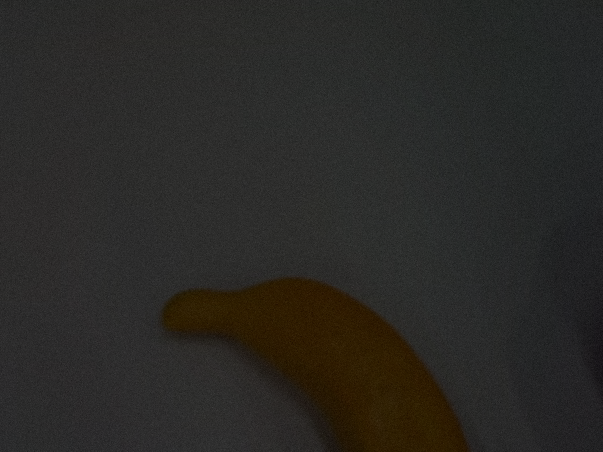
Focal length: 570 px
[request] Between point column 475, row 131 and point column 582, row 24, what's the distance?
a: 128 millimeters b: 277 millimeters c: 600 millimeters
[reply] a
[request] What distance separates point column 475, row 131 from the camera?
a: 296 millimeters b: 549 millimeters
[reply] a
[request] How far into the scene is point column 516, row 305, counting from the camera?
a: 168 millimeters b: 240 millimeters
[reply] b
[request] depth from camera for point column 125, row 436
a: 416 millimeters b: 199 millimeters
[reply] b
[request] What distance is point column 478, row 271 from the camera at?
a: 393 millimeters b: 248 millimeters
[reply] b
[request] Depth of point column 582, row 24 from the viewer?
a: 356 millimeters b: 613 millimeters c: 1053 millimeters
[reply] a
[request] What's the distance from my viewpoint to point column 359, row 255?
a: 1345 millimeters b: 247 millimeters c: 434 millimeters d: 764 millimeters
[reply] b
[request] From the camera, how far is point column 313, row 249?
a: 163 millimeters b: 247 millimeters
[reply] b
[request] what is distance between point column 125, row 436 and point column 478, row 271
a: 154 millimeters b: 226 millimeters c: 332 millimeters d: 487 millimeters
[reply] a
